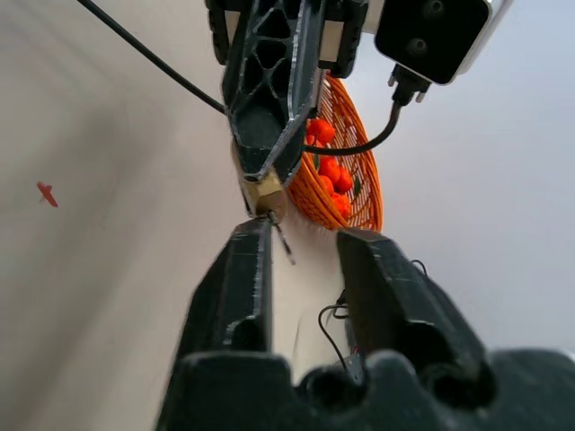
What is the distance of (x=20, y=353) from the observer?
0.569 ft

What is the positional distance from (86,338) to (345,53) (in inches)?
8.16

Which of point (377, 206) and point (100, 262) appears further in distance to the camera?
point (377, 206)

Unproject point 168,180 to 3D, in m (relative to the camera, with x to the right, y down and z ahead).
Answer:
(-0.096, -0.028, 0.296)

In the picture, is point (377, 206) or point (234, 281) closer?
point (234, 281)

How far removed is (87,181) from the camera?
9.09 inches

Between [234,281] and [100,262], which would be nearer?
[234,281]

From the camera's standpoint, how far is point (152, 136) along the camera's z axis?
11.56 inches

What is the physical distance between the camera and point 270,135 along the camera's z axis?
0.097 meters

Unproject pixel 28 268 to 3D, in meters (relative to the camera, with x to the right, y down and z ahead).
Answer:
(-0.136, 0.029, 0.187)

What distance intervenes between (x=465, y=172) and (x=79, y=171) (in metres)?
0.665

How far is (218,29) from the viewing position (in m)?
0.138

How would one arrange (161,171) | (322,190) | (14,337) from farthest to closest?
(322,190) > (161,171) > (14,337)

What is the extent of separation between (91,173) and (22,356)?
0.116 metres

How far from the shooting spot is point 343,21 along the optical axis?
0.141 meters

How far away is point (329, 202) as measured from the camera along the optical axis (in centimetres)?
40.4

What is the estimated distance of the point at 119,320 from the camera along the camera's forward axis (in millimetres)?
225

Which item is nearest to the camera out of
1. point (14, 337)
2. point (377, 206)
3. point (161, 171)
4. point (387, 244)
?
point (387, 244)

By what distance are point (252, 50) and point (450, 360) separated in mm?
93

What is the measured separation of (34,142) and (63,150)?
1.7 cm

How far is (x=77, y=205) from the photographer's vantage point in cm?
22.1

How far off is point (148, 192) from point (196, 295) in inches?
8.77

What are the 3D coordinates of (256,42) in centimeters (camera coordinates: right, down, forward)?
(-0.8, -5.0, 10.2)
